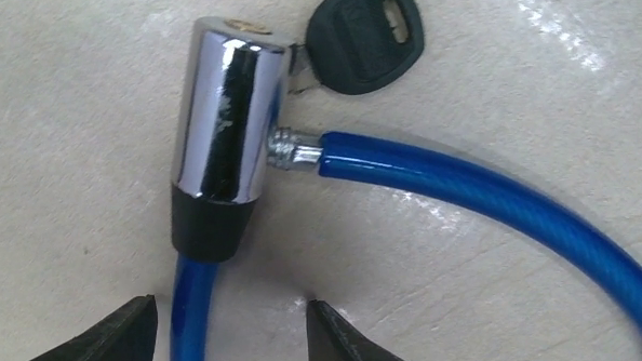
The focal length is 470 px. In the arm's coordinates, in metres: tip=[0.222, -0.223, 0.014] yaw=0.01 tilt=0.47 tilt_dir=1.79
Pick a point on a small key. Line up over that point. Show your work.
Small key: at (361, 49)
Spot straight below the gripper: (233, 301)
Gap right in the image ≈ 0.034 m
Gap up in the image ≈ 0.079 m
Image right, in the arm's axes = (cos(yaw), sin(yaw)) = (cos(0.01), sin(0.01)) = (1.000, 0.010)
Image up, in the arm's axes = (-sin(yaw), cos(yaw)) = (-0.010, 1.000)
Move = gap right × image right + gap up × image up = 0.034 × (1.000, 0.010) + 0.079 × (-0.010, 1.000) = (0.033, 0.079) m
New position = tip + move = (0.222, -0.223) + (0.033, 0.079) = (0.255, -0.144) m
Length of the move = √(0.033² + 0.079²) = 0.086 m
Already lined up (within 0.02 m)? 0.086 ≥ 0.02, so no
